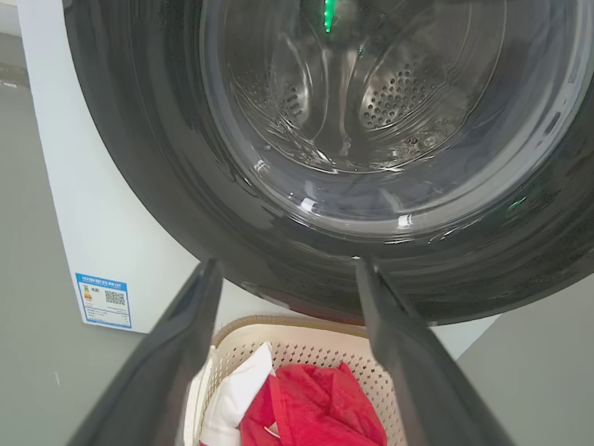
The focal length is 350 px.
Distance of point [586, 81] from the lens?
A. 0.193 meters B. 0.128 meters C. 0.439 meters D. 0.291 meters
D
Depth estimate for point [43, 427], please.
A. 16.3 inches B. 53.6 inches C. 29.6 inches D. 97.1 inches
A
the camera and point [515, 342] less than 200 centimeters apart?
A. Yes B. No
A
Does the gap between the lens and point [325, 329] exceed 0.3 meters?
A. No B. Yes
B
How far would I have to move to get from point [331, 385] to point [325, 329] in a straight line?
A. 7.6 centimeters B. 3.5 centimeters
A
